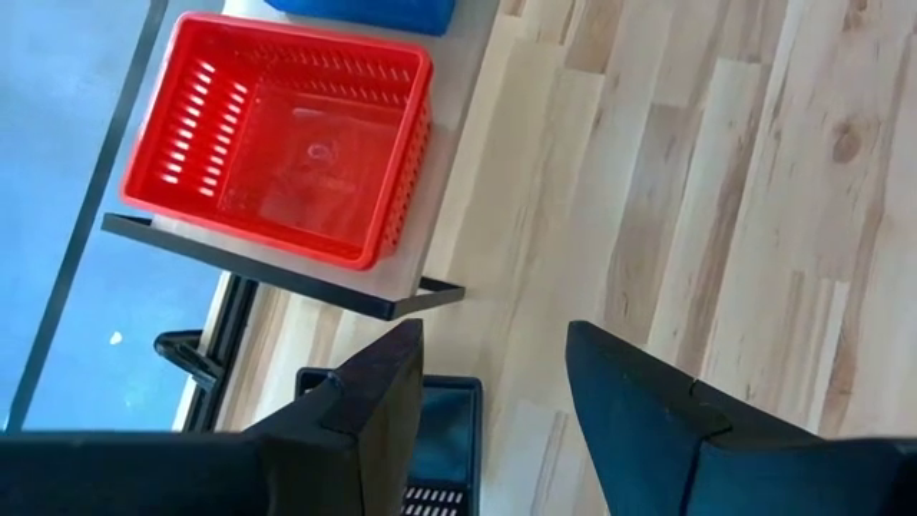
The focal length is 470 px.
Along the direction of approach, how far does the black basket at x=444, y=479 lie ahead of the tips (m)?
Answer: 0.213 m
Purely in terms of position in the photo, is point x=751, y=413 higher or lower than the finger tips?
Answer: lower
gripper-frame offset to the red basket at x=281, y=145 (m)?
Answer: 0.129 m left, 0.024 m up, 0.214 m forward
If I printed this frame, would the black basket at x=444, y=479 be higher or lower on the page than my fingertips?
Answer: lower
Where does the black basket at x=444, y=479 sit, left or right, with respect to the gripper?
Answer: left
